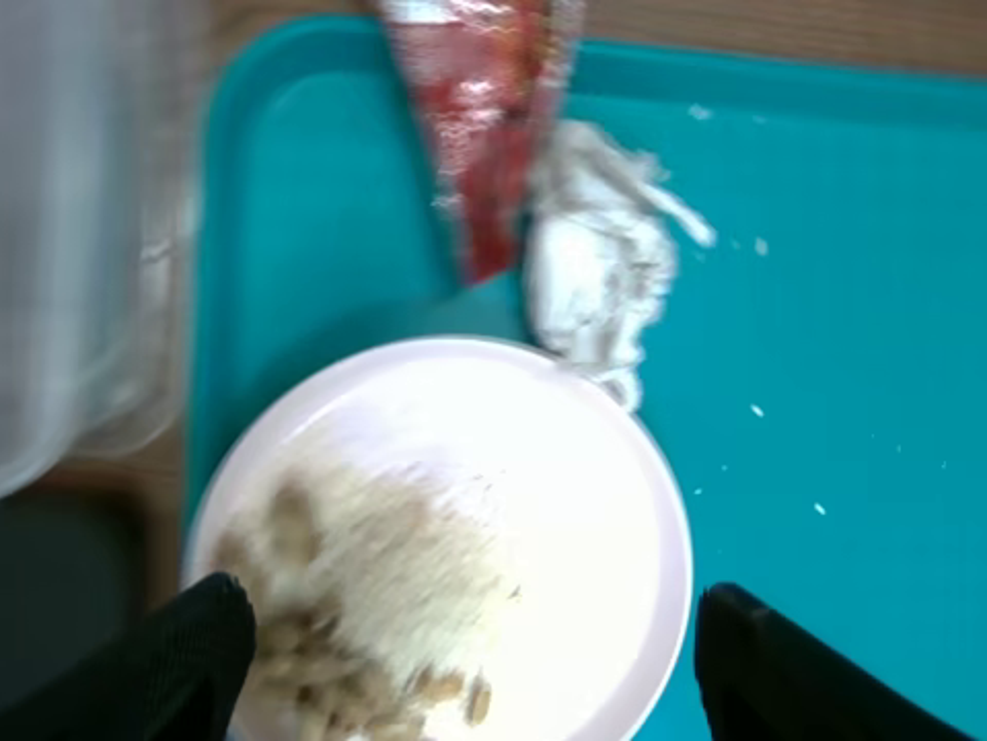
(1) Going 10 in along the direction the fingers point: short of the teal tray near [899, 307] still? Reply YES or NO.
Solution: NO
(2) How far off is the white plate near [510, 418] from the hand's fingertips, in inches? Reply in plain English.
Solution: Approximately 6.4 in.
(3) how far to strafe and how far to raise or lower to aim at the red wrapper near [484, 52]
In inches, please. Reply in plain English.
Solution: About 0.1 in to the right and 2.8 in up.
(4) Side offset from my fingertips to the teal tray near [899, 307], in inches? Reply in plain English.
Solution: Maybe 7.2 in to the right.
(5) How far ahead, along the approach direction, is the red wrapper near [484, 52] from the gripper fingers, in inches? Reply in plain English.
Solution: Something like 7.0 in.
